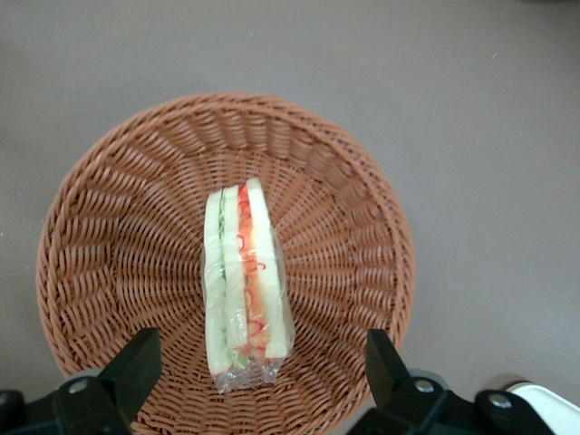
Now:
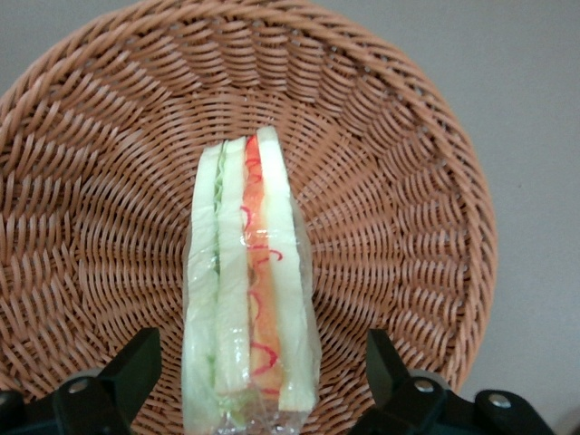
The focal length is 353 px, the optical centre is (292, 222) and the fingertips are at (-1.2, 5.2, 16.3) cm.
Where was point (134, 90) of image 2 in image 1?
[159, 155]
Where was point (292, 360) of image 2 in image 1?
[272, 328]
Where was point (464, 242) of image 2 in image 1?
[392, 253]
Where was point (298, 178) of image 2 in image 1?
[276, 212]
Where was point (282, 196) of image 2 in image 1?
[265, 227]
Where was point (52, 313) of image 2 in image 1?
[98, 317]
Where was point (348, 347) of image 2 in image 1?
[319, 335]
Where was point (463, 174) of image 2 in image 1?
[387, 208]
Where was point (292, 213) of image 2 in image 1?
[272, 238]
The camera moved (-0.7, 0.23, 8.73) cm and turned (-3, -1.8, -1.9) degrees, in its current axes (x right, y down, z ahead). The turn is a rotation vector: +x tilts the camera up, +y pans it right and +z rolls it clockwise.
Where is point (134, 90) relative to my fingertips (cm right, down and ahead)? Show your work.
Same point in image 1: (159, 155)
Lens distortion: small
With the camera's turn undone = (159, 155) rotated by (3, 1.8, 1.9) degrees = (173, 132)
Parallax in y = 132 - 90 = 42 px
Pixels from centre = 132 - 222 = -90 px
Depth = (focal length · move down - pixels from centre · move ahead) / parallax = (353 · 0.23 - (-90) · 8.73) / 42 = (81.19 - (-785.7)) / 42 = 866.89 / 42 = 20.6 cm
Right of the camera = (x - centre x) · depth / focal length = (134 - 292) · 20.6 / 353 = -9.2 cm
Down from the camera = (y - centre y) · depth / focal length = (90 - 222) · 20.6 / 353 = -7.7 cm
Offset = (right, down, depth) - fingertips = (-9.2, -7.7, 20.6) - (-1.2, 5.2, 16.3) = (-8.0, -12.9, 4.3) cm
If I closed now, would that point be between the fingertips? no
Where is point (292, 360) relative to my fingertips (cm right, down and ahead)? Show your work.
Same point in image 1: (272, 328)
Lens distortion: small
With the camera's turn undone = (272, 328) rotated by (3, 1.8, 1.9) degrees = (280, 307)
Parallax in y = 307 - 360 = -53 px
Pixels from centre = 307 - 222 = 85 px
Depth = (focal length · move down - pixels from centre · move ahead) / parallax = (353 · 0.23 - 85 · 8.73) / (-53) = (81.19 - 742.05) / (-53) = -660.86 / (-53) = 12.5 cm
Right of the camera = (x - centre x) · depth / focal length = (292 - 292) · 12.5 / 353 = 0.0 cm
Down from the camera = (y - centre y) · depth / focal length = (360 - 222) · 12.5 / 353 = 4.9 cm
Offset = (right, down, depth) - fingertips = (0.0, 4.9, 12.5) - (-1.2, 5.2, 16.3) = (1.2, -0.3, -3.8) cm
If I closed now, would that point be between the fingertips? maybe
